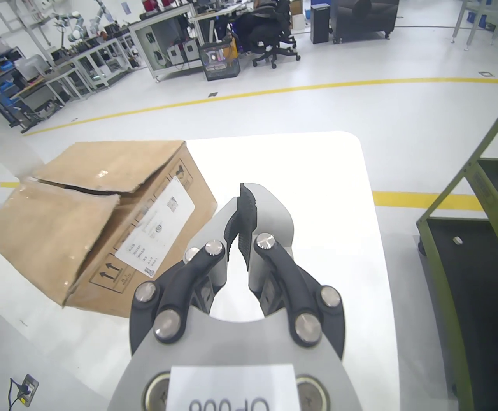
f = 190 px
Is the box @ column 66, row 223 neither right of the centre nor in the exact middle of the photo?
yes
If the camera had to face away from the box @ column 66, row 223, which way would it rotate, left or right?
right
